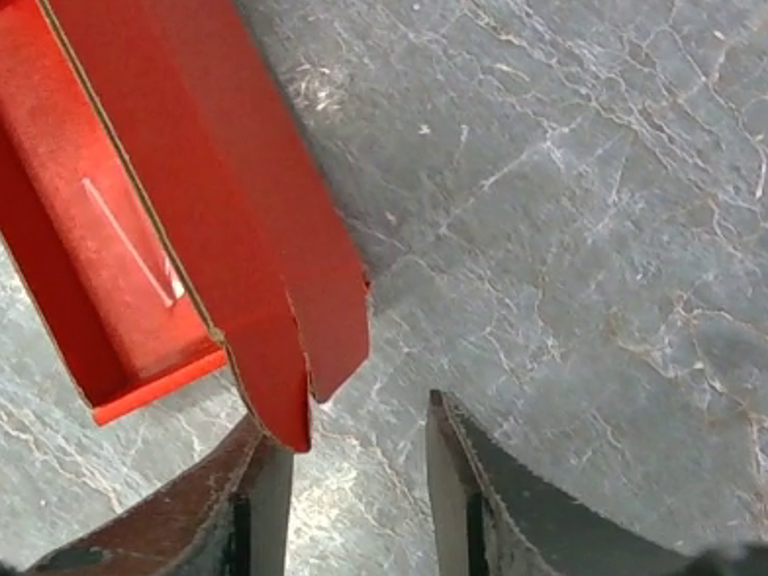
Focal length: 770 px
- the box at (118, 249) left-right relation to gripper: Left.
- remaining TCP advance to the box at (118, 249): 7.5 cm.
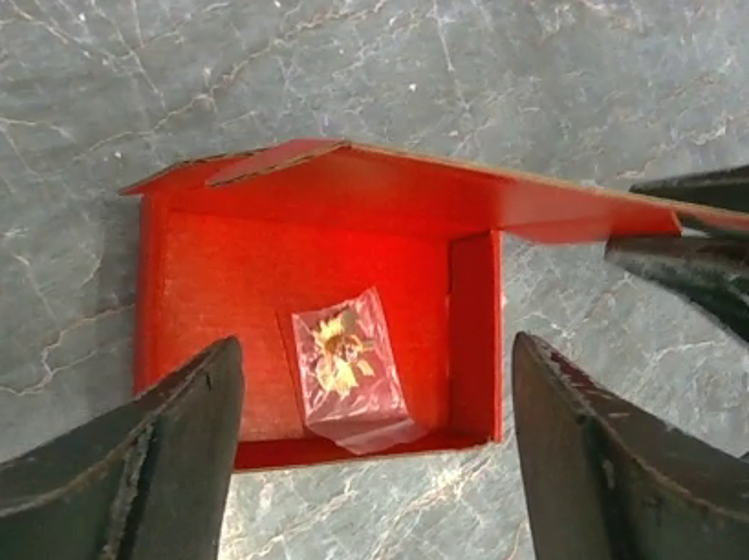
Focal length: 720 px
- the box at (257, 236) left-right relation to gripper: Left.
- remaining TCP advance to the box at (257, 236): 8.2 cm.
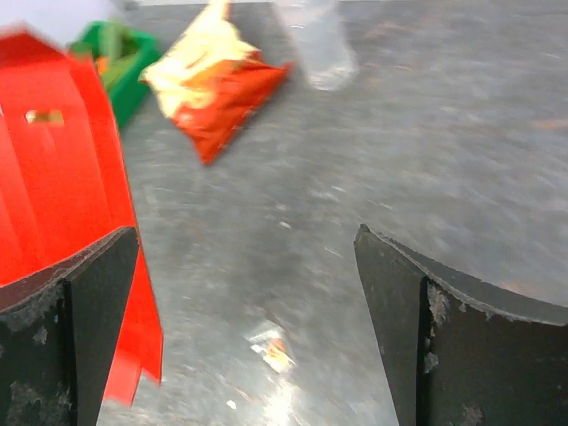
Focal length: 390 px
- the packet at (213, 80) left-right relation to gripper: Left.
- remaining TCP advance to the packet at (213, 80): 38.8 cm.
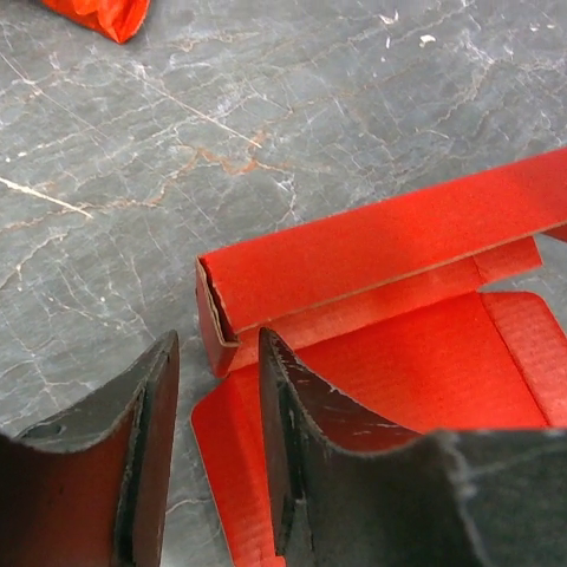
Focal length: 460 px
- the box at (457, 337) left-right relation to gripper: Right.
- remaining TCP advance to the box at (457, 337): 2.8 cm.
